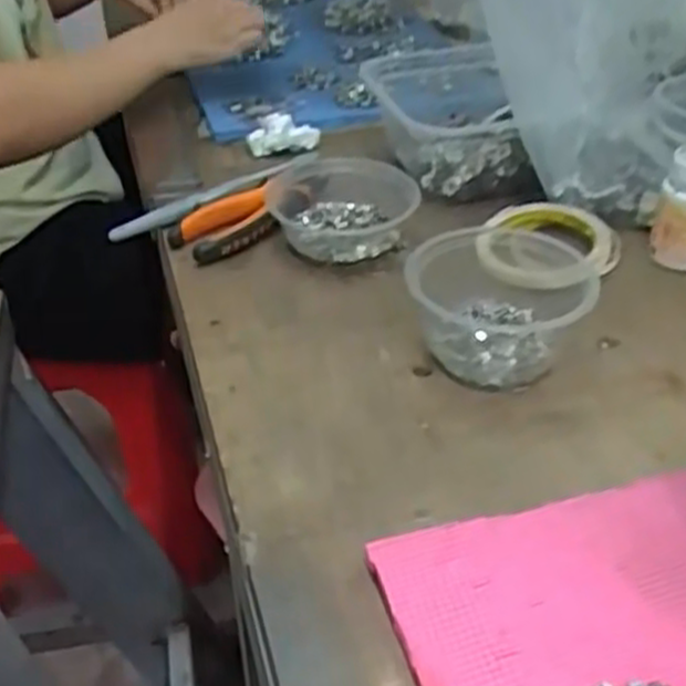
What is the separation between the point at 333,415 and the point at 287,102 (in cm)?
44.5

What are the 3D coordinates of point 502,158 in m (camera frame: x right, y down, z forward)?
(0.127, -0.147, 0.699)

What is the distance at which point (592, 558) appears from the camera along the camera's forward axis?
428 mm

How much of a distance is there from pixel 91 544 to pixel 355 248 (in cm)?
46.6

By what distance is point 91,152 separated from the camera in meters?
1.00

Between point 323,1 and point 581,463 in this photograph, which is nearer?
point 581,463

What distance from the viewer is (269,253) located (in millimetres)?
670

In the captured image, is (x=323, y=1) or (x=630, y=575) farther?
(x=323, y=1)

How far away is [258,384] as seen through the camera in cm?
54.8

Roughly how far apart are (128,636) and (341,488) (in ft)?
2.15

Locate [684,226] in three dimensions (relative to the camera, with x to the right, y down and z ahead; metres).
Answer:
(0.242, -0.083, 0.624)

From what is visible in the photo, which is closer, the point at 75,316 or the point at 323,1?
the point at 75,316

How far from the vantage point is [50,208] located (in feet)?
2.98

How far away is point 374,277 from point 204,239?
132 millimetres

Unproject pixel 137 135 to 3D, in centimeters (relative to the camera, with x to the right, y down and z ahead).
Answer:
(-19.9, -20.1, 84.9)

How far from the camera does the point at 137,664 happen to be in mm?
1156

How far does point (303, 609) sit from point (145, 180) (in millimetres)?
625

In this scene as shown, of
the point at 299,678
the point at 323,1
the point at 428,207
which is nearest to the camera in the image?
the point at 299,678

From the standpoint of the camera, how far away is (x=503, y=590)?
0.41 metres

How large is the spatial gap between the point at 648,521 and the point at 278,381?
230 millimetres

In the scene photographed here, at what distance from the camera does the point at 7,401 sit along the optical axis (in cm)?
75.2

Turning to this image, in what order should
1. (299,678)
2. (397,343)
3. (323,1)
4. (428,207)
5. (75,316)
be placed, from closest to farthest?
(299,678), (397,343), (428,207), (75,316), (323,1)

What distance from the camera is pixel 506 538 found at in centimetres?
43.8
